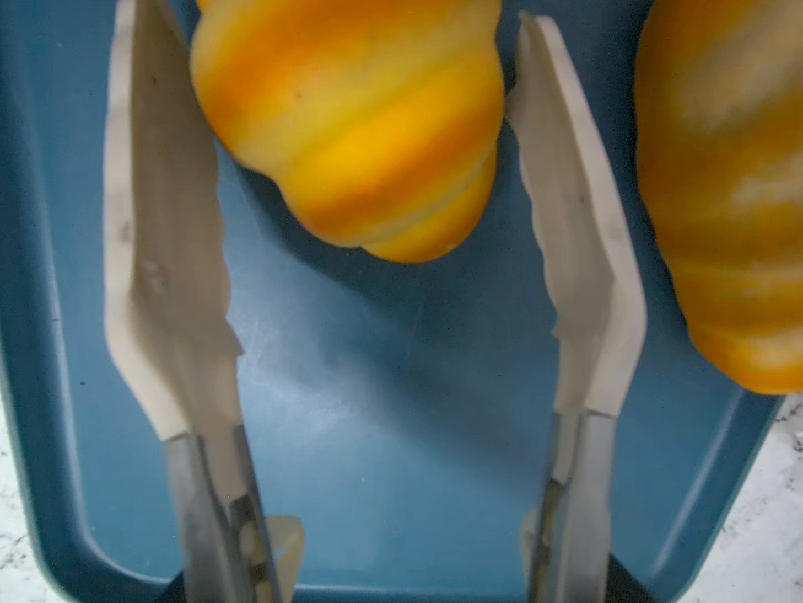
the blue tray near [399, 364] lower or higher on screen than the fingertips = higher
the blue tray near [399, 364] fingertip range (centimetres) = 5.1
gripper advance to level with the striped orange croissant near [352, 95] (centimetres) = 1.6
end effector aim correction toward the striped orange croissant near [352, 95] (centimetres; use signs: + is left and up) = [0.9, 9.1]
